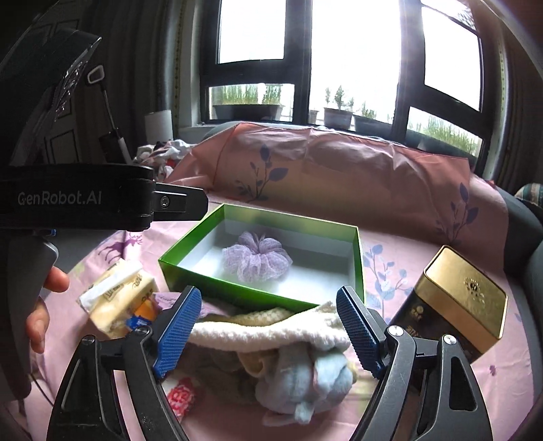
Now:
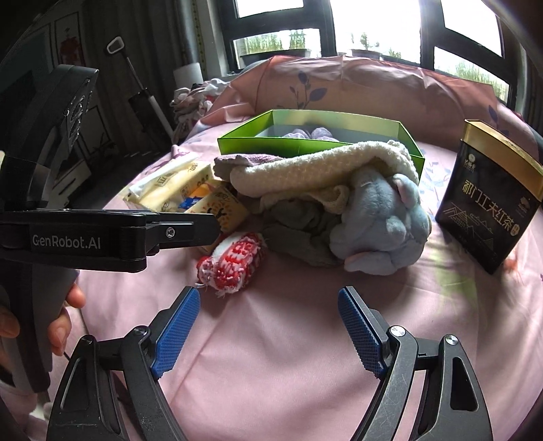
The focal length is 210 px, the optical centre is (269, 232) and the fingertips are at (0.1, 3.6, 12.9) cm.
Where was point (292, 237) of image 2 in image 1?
[223, 382]
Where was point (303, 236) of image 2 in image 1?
[233, 382]
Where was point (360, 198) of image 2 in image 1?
[279, 381]
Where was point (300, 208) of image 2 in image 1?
[231, 357]
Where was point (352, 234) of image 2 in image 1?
[270, 403]
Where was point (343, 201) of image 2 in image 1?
[265, 373]
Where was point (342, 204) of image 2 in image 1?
[264, 375]
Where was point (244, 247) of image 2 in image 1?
[181, 395]
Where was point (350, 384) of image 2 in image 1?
out of view
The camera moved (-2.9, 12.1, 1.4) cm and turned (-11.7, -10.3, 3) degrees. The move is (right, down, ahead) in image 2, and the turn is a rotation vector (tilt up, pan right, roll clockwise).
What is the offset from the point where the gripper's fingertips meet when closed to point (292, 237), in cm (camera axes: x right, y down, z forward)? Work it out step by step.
Match in image 1: (223, 382)
Lens distortion: too large to triangulate
Estimated depth ≈ 20.7 cm
Right of the camera = (x − centre x) × depth ÷ focal length = (292 − 269) × 20.7 ÷ 210 = 2.3 cm
Down from the camera = (y − centre y) × depth ÷ focal length = (237 − 232) × 20.7 ÷ 210 = 0.5 cm
From the fingertips = (right, down, depth) − fingertips = (2.3, 0.5, 20.7) − (0.1, 3.6, 12.9) = (2.2, -3.1, 7.8) cm
Would closing now pinch that exact spot? no
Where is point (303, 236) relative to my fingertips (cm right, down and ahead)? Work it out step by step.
Match in image 1: (233, 382)
Lens distortion: too large to triangulate
Estimated depth ≈ 20.3 cm
Right of the camera = (x − centre x) × depth ÷ focal length = (303 − 269) × 20.3 ÷ 210 = 3.3 cm
Down from the camera = (y − centre y) × depth ÷ focal length = (236 − 232) × 20.3 ÷ 210 = 0.4 cm
From the fingertips = (right, down, depth) − fingertips = (3.3, 0.4, 20.3) − (0.1, 3.6, 12.9) = (3.2, -3.2, 7.4) cm
Would closing now pinch that exact spot? no
